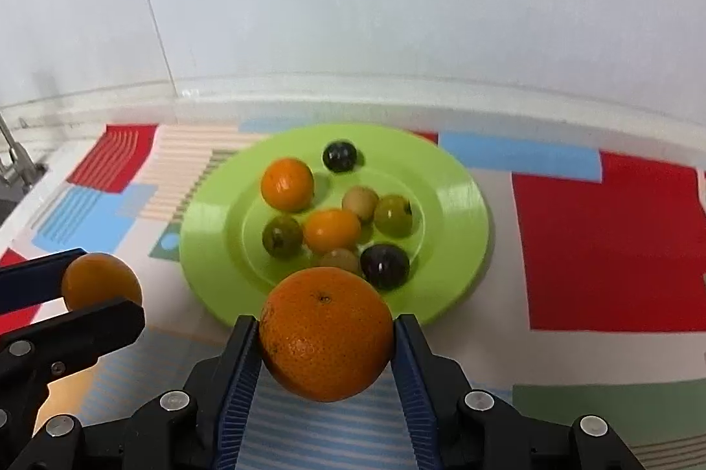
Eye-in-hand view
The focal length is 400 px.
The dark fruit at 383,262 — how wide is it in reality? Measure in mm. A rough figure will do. 28 mm
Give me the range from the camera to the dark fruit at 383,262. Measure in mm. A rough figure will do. 230 mm
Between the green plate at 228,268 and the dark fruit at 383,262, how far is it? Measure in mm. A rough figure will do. 104 mm
